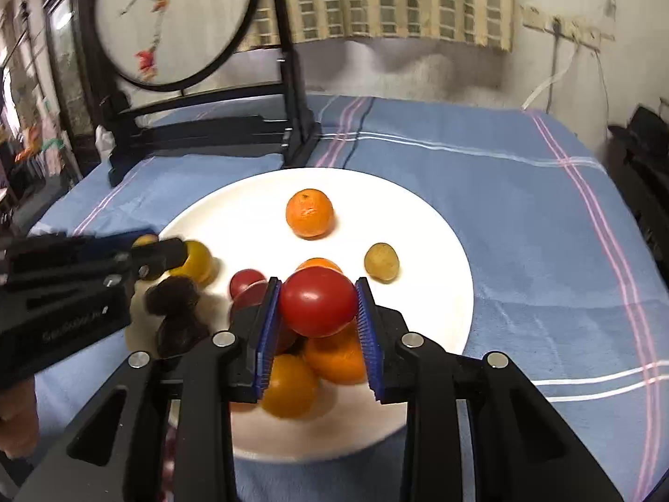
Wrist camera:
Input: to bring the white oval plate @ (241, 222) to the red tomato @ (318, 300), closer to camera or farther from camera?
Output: Closer.
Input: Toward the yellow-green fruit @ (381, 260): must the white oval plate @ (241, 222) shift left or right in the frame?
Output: Right.
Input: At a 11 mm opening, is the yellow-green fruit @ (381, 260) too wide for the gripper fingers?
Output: Yes.
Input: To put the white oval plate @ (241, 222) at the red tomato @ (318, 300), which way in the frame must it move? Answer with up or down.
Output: Down.
